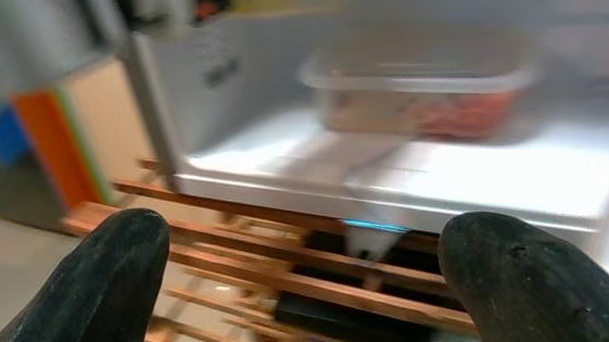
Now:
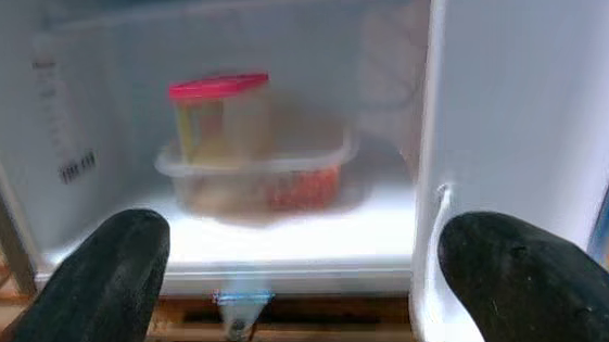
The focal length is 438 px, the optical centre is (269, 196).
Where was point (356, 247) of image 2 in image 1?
[516, 189]
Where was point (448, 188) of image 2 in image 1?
out of view
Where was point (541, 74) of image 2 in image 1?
out of view
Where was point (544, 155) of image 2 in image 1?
out of view
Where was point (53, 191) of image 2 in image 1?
[199, 96]
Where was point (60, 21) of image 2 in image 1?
out of view
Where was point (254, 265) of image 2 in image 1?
[391, 194]
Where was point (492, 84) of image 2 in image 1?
out of view
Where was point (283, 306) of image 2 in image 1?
[417, 241]
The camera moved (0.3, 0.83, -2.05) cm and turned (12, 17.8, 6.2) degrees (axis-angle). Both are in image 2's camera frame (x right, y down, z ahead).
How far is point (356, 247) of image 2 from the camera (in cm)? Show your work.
Match in image 1: (516, 189)
Lens distortion: small
Corrected for the turn = (516, 189) rotated by (-12, -17.8, -6.2) degrees = (364, 261)
Parallax in y = 261 - 247 = 14 px
Pixels from centre = 261 - 196 = 65 px
Depth = (focal length * move down - pixels from centre * move ahead) / parallax = (438 * 0.83 - 65 * (-2.05)) / 14 = (363.54 - (-133.25)) / 14 = 496.79 / 14 = 35.5 cm
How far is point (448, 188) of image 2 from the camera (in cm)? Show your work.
Match in image 1: out of view, so can't triangulate
Estimated depth ~ 19.0 cm
